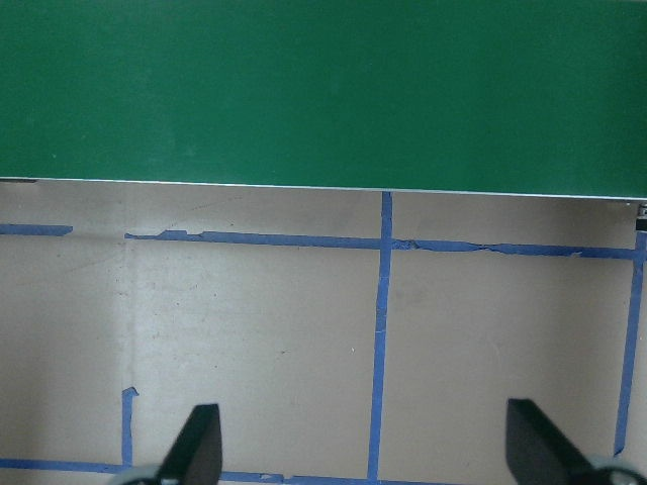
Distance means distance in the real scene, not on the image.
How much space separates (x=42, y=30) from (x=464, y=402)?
0.49 m

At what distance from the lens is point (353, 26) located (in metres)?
0.36

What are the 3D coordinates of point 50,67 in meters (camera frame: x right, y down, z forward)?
(-0.220, -0.139, 0.370)

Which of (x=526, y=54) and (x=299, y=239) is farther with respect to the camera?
(x=299, y=239)

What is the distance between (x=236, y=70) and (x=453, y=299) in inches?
11.15

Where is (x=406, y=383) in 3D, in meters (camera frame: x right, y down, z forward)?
(0.078, 0.139, 0.459)

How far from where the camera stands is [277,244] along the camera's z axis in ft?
1.47

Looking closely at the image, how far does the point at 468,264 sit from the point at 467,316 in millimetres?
51

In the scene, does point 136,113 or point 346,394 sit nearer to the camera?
point 136,113

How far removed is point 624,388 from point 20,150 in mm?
583

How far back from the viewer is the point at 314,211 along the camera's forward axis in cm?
44.6

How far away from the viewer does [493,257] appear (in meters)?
0.45

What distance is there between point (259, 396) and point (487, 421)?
227mm

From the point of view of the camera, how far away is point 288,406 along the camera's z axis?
46.4 centimetres

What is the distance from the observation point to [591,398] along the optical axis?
1.493 feet

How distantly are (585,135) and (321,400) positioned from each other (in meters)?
0.33

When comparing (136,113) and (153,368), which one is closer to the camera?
(136,113)

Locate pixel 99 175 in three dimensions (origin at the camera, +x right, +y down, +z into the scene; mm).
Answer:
(-182, -53, 372)

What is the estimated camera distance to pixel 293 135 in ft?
1.20

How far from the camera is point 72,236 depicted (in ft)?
1.49

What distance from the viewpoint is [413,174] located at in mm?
366
